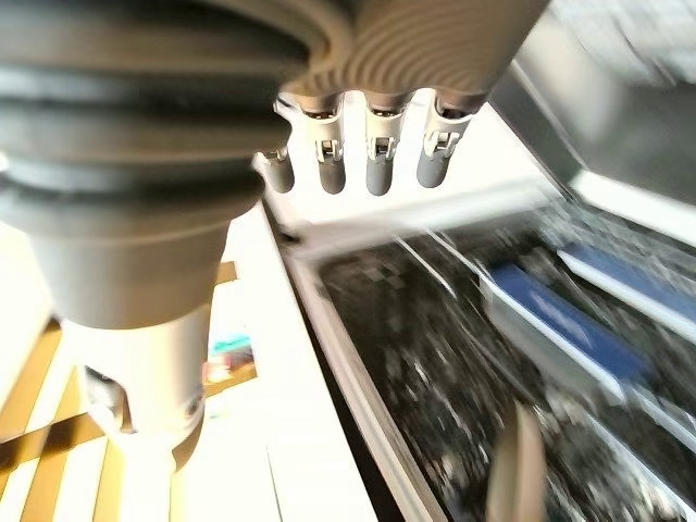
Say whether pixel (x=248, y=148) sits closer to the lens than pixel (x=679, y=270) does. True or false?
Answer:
True.
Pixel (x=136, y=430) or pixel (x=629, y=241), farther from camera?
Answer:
pixel (x=629, y=241)
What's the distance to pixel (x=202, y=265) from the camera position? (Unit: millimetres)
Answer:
Around 68 mm.
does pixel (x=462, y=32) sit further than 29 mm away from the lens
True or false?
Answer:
True.
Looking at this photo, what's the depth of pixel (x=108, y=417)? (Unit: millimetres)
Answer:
That's 83 mm.
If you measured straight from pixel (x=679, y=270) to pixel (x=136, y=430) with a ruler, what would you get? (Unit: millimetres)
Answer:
Around 527 mm, point to point.
